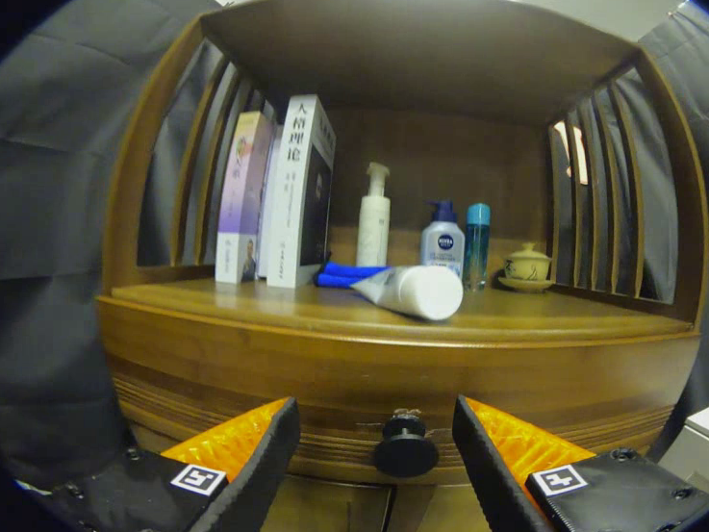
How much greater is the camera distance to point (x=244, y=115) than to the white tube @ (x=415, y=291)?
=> ~14.3 centimeters.
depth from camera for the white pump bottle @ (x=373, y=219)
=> ~43.6 centimeters.
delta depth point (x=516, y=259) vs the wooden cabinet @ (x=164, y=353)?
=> ~23.3 centimeters.
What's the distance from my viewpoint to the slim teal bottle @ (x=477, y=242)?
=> ~43.0 centimeters.
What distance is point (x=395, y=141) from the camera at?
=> ~53.7 centimeters.
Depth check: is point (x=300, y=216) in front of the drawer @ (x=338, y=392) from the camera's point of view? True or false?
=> False.
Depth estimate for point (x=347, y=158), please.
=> ~54.4 centimeters.
